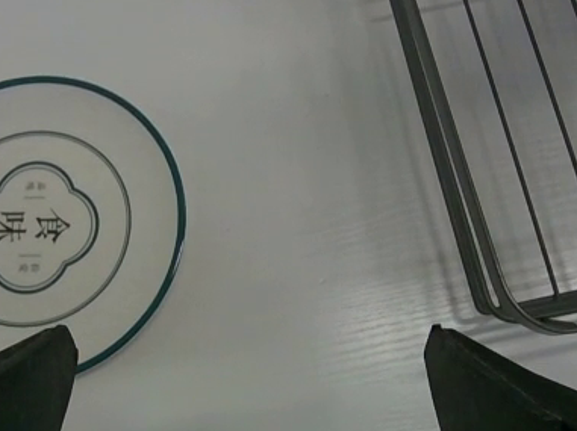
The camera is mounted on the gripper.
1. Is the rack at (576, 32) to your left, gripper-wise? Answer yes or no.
No.
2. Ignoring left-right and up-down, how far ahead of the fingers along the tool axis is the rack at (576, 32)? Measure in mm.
257 millimetres.
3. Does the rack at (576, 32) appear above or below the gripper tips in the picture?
Above.
